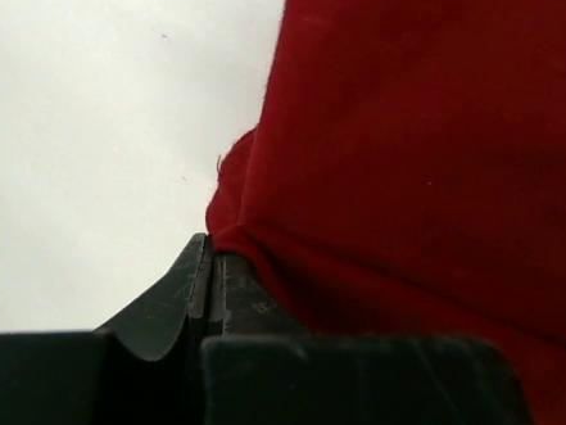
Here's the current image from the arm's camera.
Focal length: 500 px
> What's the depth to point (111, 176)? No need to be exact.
21 cm.
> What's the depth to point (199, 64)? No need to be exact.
16 cm.
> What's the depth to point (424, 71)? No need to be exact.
11 cm.
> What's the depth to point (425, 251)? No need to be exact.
12 cm.
